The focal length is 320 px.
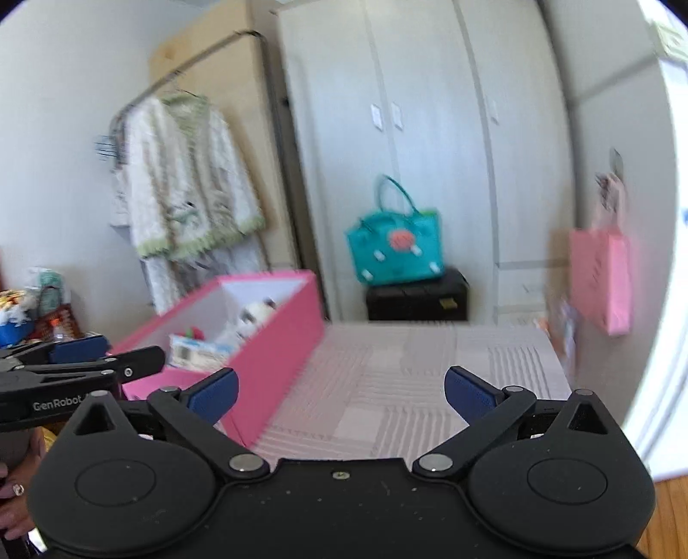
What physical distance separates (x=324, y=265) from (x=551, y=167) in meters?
0.959

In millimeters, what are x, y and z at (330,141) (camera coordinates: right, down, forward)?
(-38, -569, 1060)

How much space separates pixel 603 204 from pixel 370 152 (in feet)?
2.596

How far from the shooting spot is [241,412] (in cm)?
29.9

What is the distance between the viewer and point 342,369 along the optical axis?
1.432 ft

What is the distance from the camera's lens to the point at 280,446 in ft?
1.040

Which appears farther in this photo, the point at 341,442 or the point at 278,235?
the point at 278,235

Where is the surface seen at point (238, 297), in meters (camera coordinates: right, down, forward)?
(-0.187, -0.004, 0.563)

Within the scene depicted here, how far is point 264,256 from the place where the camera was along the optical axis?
4.645ft

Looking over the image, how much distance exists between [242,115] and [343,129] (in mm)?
487

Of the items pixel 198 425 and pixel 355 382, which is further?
pixel 355 382

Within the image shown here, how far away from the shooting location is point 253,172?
1270 mm

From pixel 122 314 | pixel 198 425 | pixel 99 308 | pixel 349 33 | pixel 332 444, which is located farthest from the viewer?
pixel 122 314

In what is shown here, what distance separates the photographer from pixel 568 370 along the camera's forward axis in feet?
3.286

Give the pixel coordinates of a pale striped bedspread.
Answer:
(408, 379)

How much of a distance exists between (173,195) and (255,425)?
0.931 m

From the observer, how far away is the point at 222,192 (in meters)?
1.147

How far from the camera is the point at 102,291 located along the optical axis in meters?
1.222
